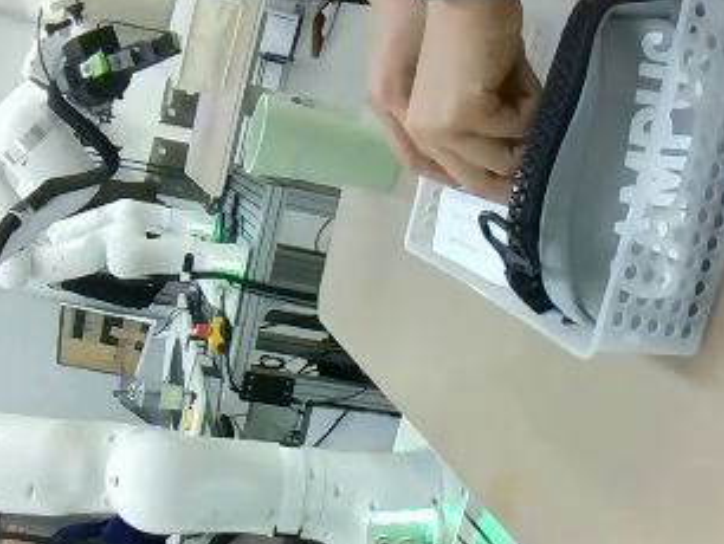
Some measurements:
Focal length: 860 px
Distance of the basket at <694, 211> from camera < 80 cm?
Yes.
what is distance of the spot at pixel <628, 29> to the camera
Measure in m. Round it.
0.43 m.
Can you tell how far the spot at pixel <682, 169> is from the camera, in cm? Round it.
40 cm.
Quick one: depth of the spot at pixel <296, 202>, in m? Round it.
2.54 m.
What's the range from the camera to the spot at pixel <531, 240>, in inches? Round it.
17 in.
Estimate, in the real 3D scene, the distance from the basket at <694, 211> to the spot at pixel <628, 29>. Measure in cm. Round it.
10 cm.
